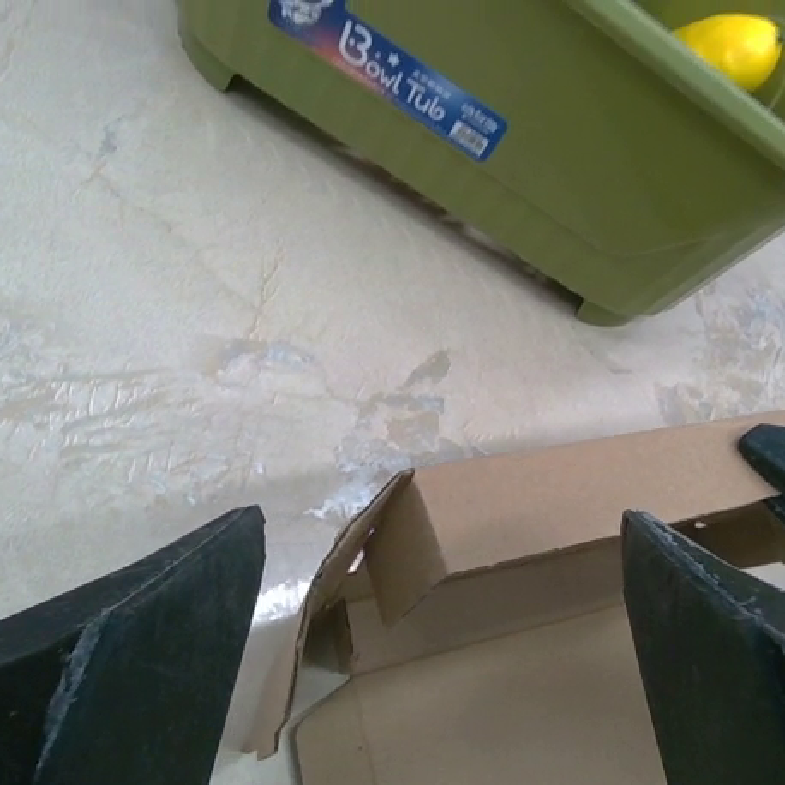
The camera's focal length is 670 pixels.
- If the camera were rotated 180 degrees about its viewing axis, would the yellow lemon-shaped fruit seen at (x=737, y=43) appear to the left of the gripper?
- yes
- Gripper's trailing side when heading for the yellow lemon-shaped fruit seen at (x=737, y=43), camera view: left or right?
- left
